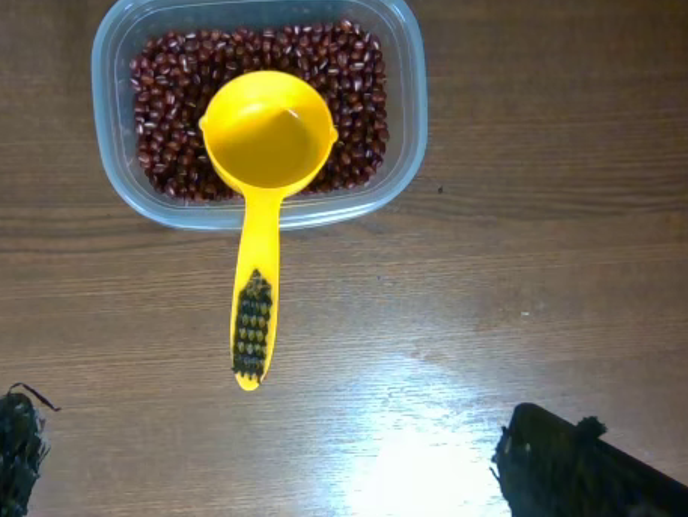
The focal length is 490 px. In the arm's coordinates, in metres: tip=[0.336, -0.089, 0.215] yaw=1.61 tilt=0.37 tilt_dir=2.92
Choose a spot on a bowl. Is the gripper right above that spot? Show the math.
Bowl: at (208, 2)
Going straight down, the gripper lands at: (250, 311)
Gap right in the picture: about -0.018 m
Gap up in the picture: about 0.141 m
Picture right, in the arm's axes = (cos(yaw), sin(yaw)) = (cos(1.61), sin(1.61)) = (-0.039, 0.999)
Picture up, in the arm's axes = (-sin(yaw), cos(yaw)) = (-0.999, -0.039)
Move = gap right * picture right + gap up * picture up = -0.018 * (-0.039, 0.999) + 0.141 * (-0.999, -0.039) = (-0.140, -0.023) m
Target = tip + move = (0.336, -0.089) + (-0.140, -0.023) = (0.196, -0.112) m
Distance to move = sqrt((-0.140)^2 + (-0.023)^2) = 0.142 m
Lined up (within 0.02 m)? 0.142 >= 0.02, so no
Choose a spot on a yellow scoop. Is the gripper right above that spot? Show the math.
Yellow scoop: at (268, 122)
Going straight down, the gripper lands at: (250, 311)
Gap right in the picture: about 0.011 m
Gap up in the picture: about 0.086 m
Picture right, in the arm's axes = (cos(yaw), sin(yaw)) = (cos(1.61), sin(1.61)) = (-0.039, 0.999)
Picture up, in the arm's axes = (-sin(yaw), cos(yaw)) = (-0.999, -0.039)
Move = gap right * picture right + gap up * picture up = 0.011 * (-0.039, 0.999) + 0.086 * (-0.999, -0.039) = (-0.086, 0.008) m
Target = tip + move = (0.336, -0.089) + (-0.086, 0.008) = (0.250, -0.081) m
Distance to move = sqrt((-0.086)^2 + 0.008^2) = 0.086 m
Lined up (within 0.02 m)? 0.086 >= 0.02, so no
